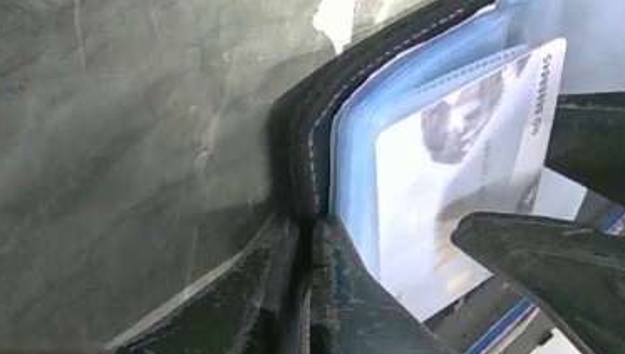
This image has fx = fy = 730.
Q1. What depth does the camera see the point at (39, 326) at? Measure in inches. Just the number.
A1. 4.8

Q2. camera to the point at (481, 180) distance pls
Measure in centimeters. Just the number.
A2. 17.9

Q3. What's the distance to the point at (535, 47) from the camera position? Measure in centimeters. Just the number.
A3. 15.9

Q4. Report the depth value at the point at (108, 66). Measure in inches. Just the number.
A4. 4.1

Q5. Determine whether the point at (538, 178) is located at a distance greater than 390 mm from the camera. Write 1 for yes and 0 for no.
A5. 0

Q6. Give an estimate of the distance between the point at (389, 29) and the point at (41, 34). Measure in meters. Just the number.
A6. 0.074

